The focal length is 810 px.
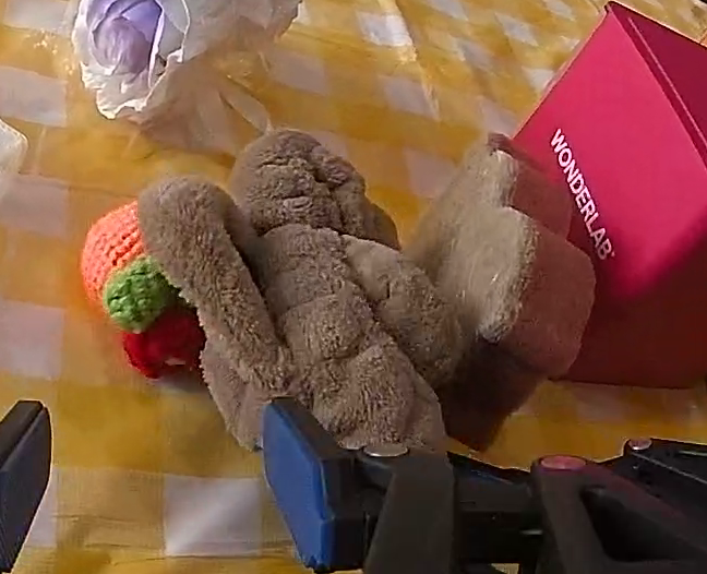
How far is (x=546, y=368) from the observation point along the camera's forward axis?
24.4 cm

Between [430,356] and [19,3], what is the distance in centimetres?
24.2

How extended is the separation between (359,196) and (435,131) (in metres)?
0.16

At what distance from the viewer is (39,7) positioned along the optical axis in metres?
0.33

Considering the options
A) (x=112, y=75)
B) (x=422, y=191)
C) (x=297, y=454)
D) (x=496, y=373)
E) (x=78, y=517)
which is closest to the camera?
(x=297, y=454)

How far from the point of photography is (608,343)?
1.088 feet

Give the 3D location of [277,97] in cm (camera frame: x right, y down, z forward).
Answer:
(-3.4, -8.7, 36.9)

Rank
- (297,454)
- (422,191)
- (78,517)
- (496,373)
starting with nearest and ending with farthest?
1. (297,454)
2. (78,517)
3. (496,373)
4. (422,191)

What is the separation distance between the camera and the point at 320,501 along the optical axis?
108 mm

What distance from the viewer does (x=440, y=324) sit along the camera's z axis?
23.0cm

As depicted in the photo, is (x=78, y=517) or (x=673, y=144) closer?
(x=78, y=517)

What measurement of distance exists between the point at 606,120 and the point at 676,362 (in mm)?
120

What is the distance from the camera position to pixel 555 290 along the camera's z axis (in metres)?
0.24

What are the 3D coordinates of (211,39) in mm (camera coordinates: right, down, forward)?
(-51, -91, 288)

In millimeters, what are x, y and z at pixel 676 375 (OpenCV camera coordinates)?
(160, 44, 377)

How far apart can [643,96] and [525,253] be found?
0.12m

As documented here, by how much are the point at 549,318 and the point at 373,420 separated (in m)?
0.07

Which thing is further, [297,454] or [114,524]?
[114,524]

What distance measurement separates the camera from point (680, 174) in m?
0.29

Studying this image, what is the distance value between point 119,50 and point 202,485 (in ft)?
0.52

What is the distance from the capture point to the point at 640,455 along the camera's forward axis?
208mm

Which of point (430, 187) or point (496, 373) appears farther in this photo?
point (430, 187)

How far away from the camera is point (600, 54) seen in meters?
0.33
